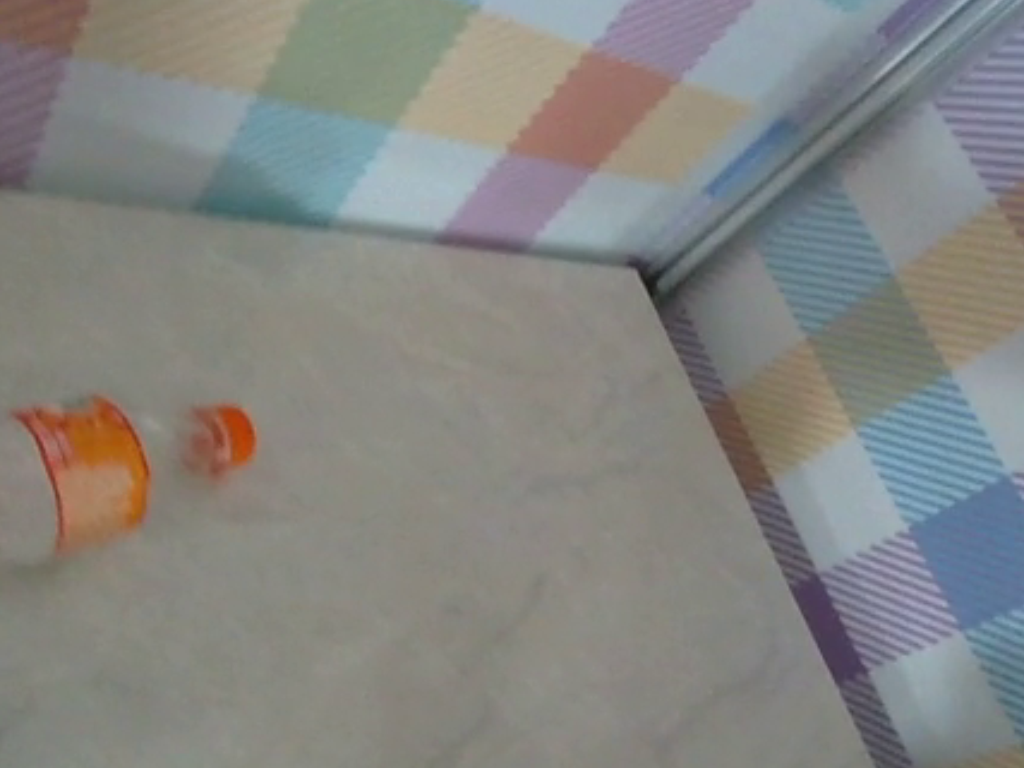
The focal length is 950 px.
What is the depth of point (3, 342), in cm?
41.5
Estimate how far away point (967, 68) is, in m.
0.667
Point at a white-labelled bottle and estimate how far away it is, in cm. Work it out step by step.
Location: (25, 486)
Endpoints: (58, 404), (90, 542)
Apparent size = sqrt((90 - 58)^2 + (542 - 404)^2) = 142 px
True size: about 5.4 cm
Distance from the camera = focal length * true size / apparent size = 950 * 5.4 / 142 = 36.1 cm
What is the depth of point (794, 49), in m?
0.635
